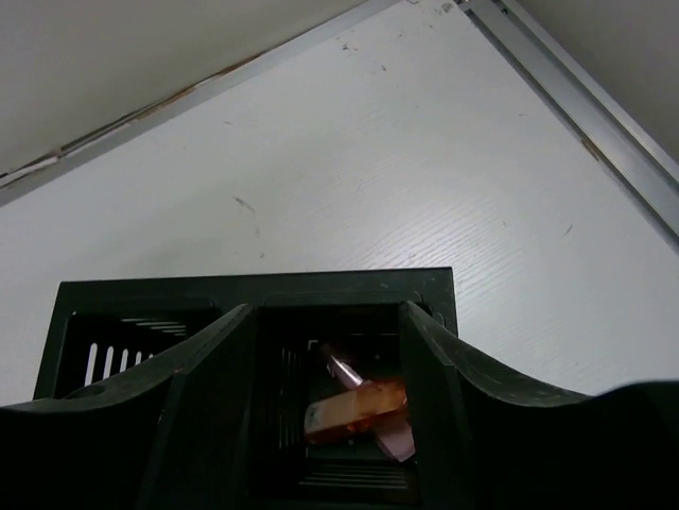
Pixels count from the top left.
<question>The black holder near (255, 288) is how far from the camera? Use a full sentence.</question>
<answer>From the lens, the black holder near (255, 288) is about 185 mm away.</answer>
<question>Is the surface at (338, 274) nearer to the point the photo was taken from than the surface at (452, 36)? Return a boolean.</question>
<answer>True</answer>
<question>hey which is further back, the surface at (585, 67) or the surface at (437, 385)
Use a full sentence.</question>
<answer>Of the surface at (585, 67) and the surface at (437, 385), the camera is farther from the surface at (585, 67).</answer>
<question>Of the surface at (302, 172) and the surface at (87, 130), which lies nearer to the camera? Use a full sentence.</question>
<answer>Out of the surface at (302, 172) and the surface at (87, 130), closest to the camera is the surface at (302, 172).</answer>
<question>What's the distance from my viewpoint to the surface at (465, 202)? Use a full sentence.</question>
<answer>Along the camera's viewing axis, the surface at (465, 202) is 325 mm out.</answer>
